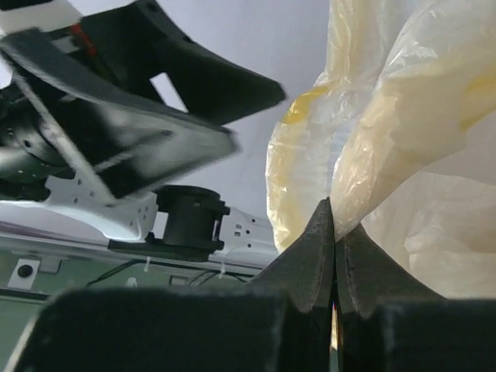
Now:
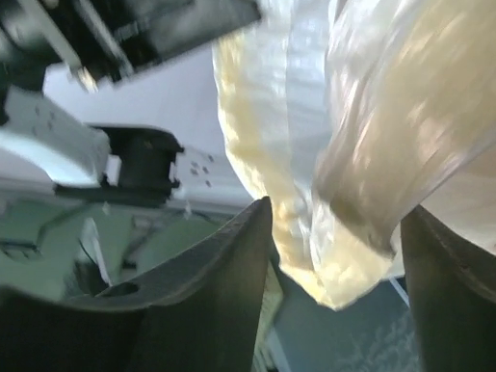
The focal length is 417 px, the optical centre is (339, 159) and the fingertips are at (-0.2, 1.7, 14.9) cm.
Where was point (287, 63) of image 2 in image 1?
[328, 159]
